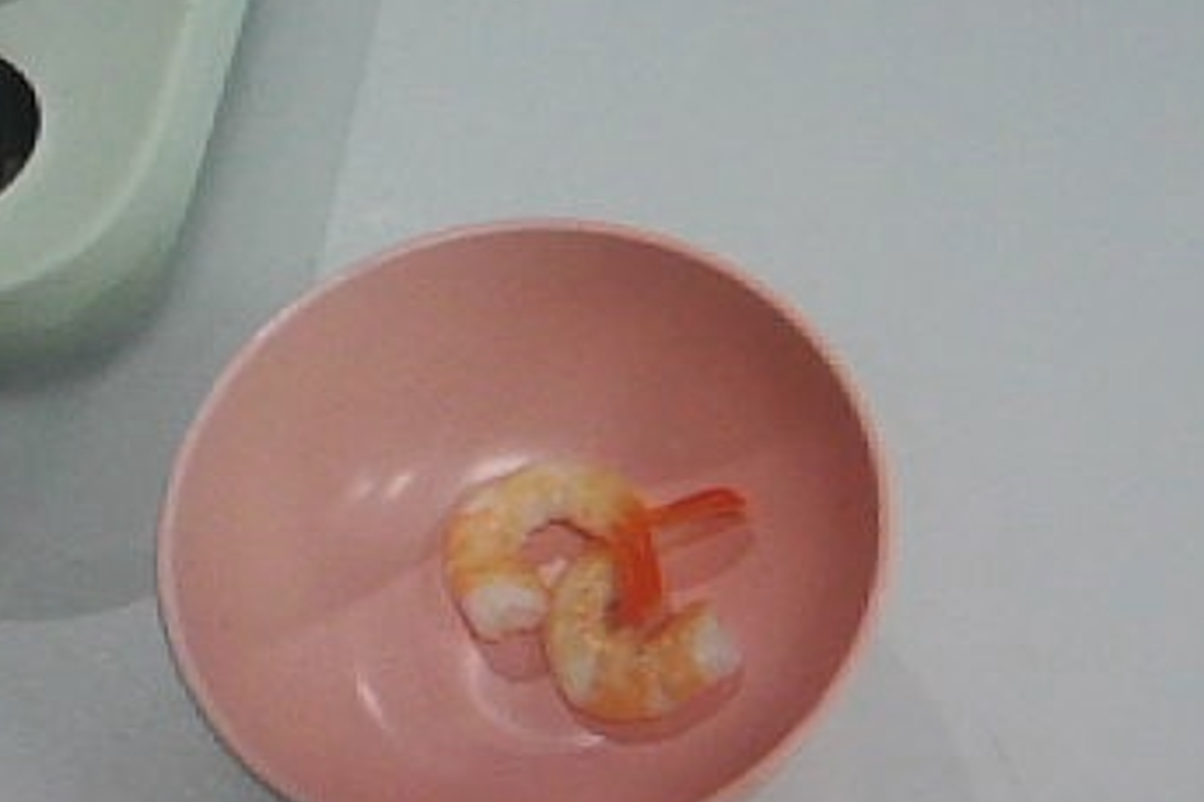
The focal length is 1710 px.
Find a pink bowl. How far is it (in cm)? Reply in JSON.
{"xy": [470, 355], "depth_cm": 36.4}
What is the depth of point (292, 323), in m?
0.343
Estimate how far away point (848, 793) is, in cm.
34.8
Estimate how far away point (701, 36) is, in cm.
45.5
